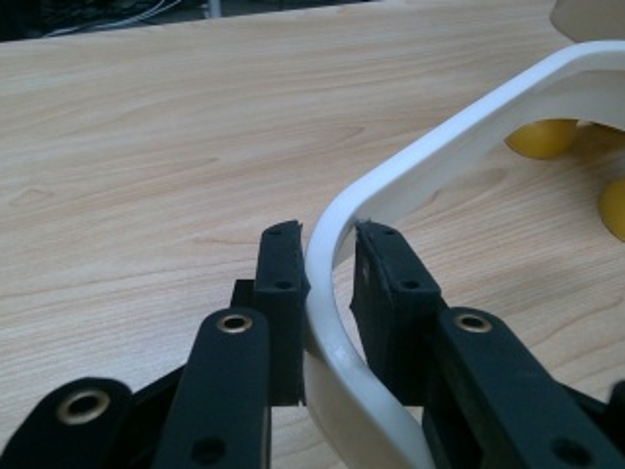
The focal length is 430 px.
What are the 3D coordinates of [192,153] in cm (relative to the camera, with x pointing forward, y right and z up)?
(25.2, -7.3, 4.9)

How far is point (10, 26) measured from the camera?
1.08 m

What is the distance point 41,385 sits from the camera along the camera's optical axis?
0.527 feet

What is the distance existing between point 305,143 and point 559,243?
153 mm

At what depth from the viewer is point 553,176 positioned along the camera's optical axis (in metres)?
0.27

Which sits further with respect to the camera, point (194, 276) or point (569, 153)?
point (569, 153)

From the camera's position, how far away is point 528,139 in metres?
0.27

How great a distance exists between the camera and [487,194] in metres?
0.25

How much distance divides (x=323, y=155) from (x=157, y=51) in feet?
0.55

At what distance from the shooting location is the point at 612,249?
0.771 feet

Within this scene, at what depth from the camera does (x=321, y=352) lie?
0.08 m

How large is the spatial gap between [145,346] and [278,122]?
166mm

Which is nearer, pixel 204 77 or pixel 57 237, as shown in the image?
pixel 57 237

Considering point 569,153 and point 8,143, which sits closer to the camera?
point 8,143

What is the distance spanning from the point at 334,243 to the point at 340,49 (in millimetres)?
285

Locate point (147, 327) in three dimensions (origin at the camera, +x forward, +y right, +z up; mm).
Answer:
(181, -72, -41)

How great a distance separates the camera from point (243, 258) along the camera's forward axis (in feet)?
0.69

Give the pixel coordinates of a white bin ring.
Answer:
[458, 147]
